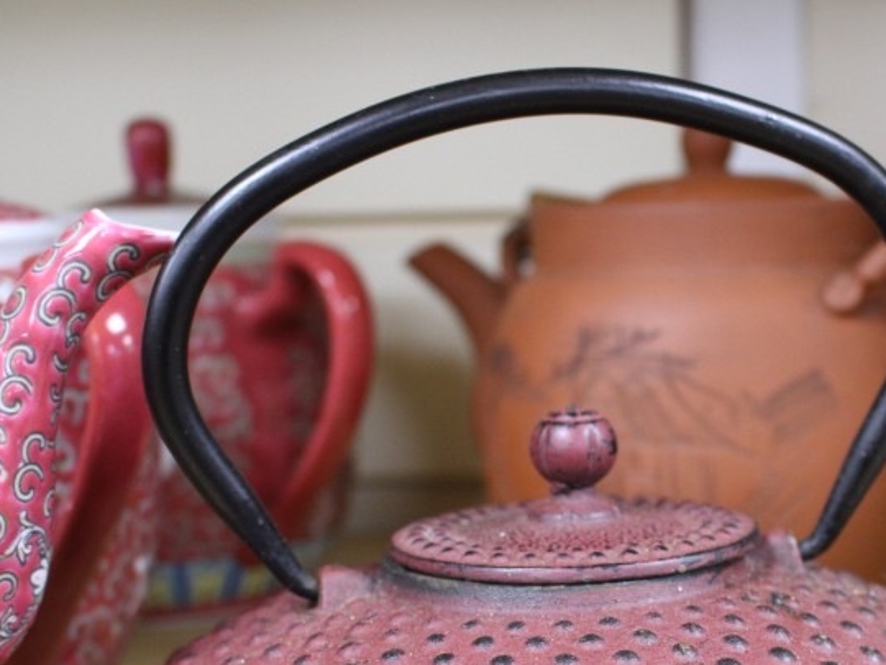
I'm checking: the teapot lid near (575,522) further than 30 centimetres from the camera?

yes

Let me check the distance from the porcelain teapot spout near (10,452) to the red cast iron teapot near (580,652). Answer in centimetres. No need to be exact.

11

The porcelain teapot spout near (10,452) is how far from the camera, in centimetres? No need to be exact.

43

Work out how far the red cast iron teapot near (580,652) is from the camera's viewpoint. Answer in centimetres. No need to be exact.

41

